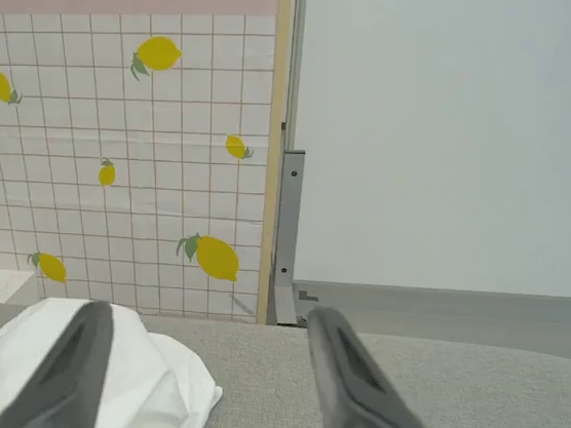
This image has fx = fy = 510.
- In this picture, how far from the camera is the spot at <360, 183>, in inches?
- Approximately 43.7 in.
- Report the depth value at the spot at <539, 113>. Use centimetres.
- Approximately 107.3 cm.
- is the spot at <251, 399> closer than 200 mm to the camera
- No.
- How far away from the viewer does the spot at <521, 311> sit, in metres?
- Approximately 1.222 m.
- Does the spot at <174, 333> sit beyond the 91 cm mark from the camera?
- No.
